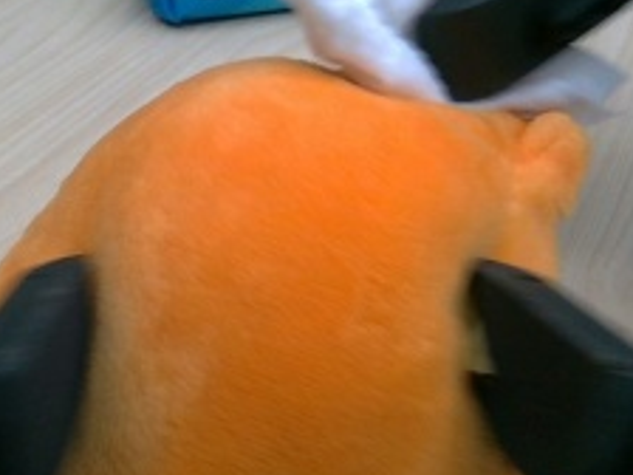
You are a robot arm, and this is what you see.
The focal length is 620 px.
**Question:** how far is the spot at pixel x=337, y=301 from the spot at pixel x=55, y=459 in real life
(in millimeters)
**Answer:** 40

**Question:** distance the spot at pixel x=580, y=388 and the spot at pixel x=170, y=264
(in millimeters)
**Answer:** 51

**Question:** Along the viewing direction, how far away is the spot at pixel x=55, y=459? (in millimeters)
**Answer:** 70

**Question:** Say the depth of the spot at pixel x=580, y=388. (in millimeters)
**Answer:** 73

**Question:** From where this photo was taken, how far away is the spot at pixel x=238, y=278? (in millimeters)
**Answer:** 79

